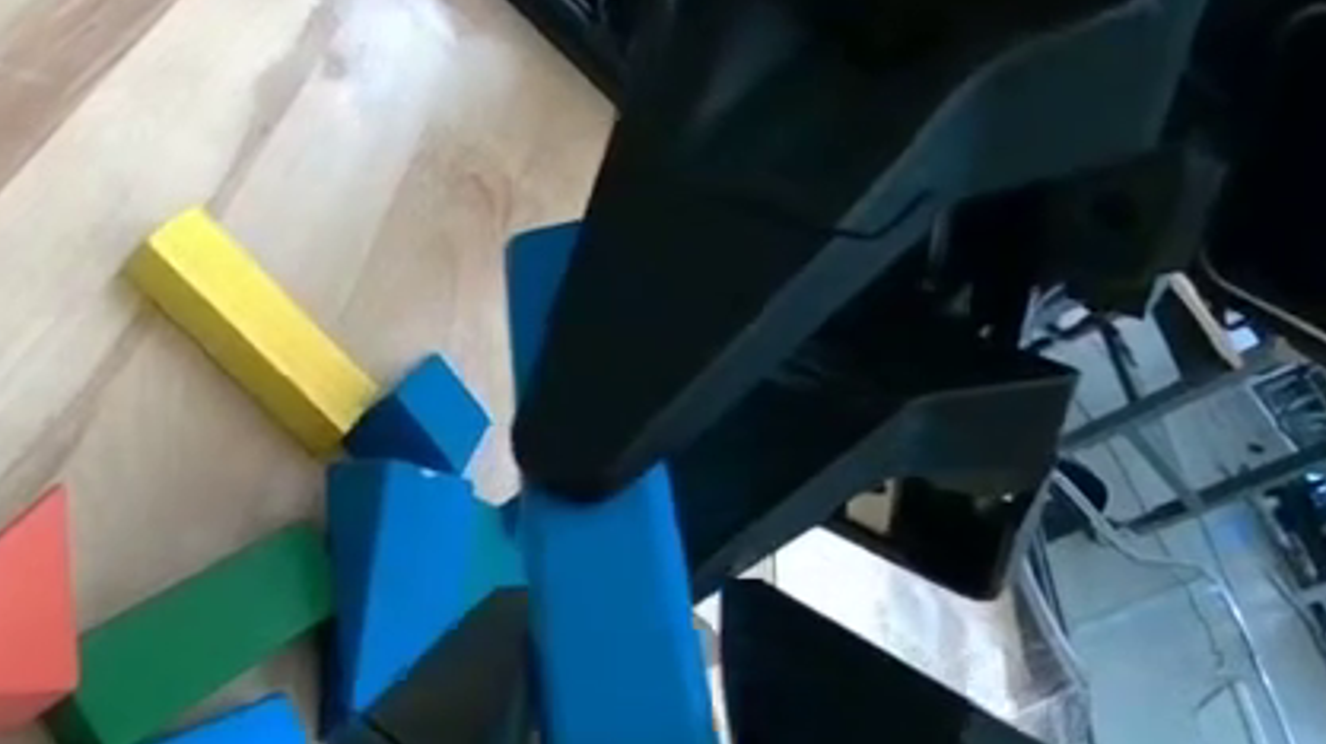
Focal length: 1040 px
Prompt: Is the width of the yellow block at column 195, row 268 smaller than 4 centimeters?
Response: Yes.

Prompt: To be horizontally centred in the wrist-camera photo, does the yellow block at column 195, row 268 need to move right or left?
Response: Right.

